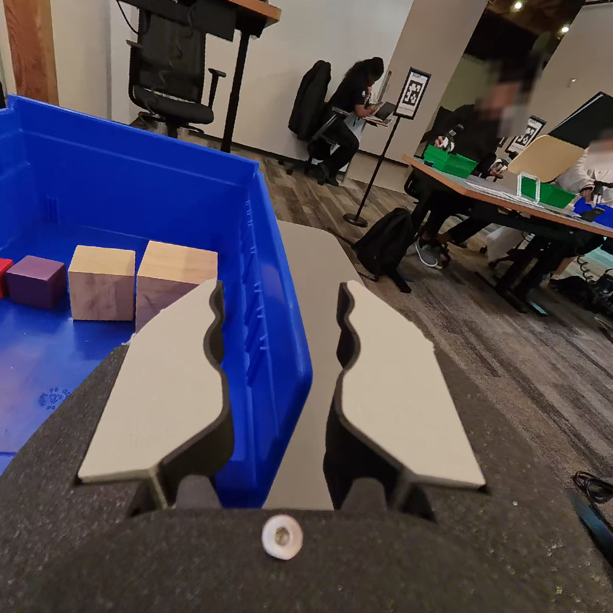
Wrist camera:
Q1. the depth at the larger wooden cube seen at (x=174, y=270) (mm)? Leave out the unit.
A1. 216

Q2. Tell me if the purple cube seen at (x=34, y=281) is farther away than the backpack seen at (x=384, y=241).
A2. No

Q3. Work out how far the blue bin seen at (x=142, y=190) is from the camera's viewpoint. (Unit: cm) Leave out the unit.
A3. 30.9

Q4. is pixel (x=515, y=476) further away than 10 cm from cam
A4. No

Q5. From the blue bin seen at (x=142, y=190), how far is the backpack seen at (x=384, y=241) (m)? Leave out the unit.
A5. 2.049

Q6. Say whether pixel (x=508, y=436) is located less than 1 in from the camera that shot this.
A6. No

